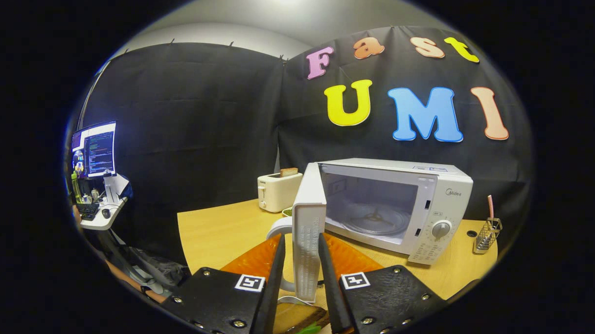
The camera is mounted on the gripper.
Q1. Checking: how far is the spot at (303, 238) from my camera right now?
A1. 12.8 centimetres

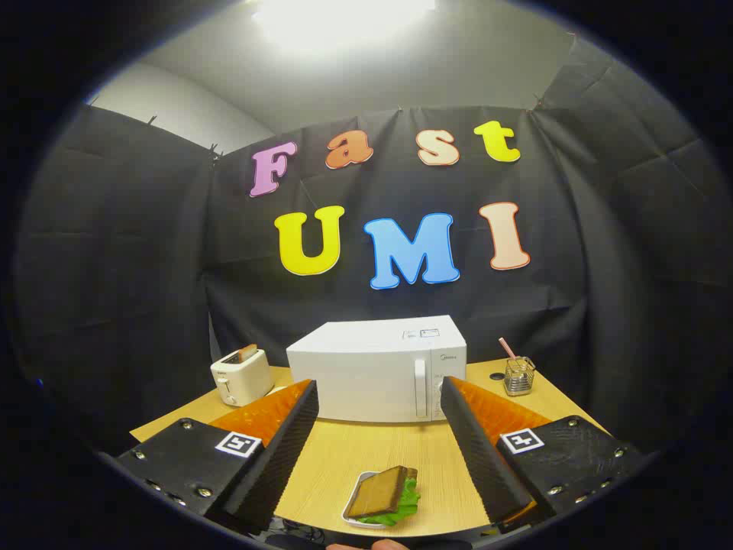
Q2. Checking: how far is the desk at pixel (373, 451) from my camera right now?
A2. 40.8 centimetres

